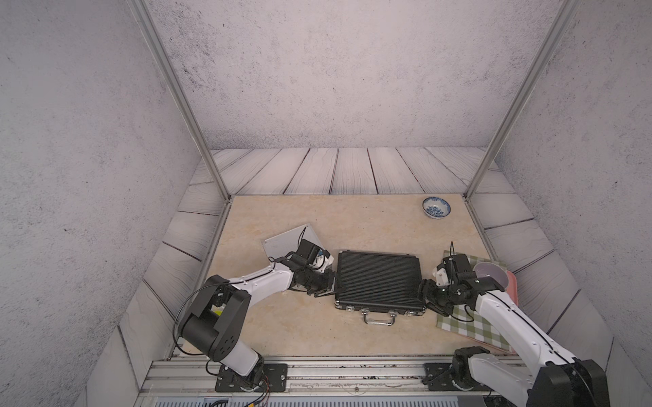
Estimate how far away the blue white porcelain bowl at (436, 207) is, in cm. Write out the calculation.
True size ~ 11.9 cm
Endpoints: (423, 201), (448, 213)
Size in pixels = sqrt((448 - 423)**2 + (213 - 201)**2) = 28 px
Focal length ~ 260 px
Distance from the camera = focal length * true size / size in pixels = 260 * 11.9 / 28 = 110.5 cm
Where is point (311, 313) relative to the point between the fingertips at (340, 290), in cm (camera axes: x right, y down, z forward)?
-9.8, 8.3, 2.2
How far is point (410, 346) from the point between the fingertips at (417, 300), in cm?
14.1
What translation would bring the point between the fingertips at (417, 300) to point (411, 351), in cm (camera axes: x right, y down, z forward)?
-3.3, 14.5, -4.3
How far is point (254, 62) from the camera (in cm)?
83.1
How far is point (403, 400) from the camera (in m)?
0.717
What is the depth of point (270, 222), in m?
1.138
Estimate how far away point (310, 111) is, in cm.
95.7
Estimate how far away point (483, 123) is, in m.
0.989
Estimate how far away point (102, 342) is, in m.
0.608
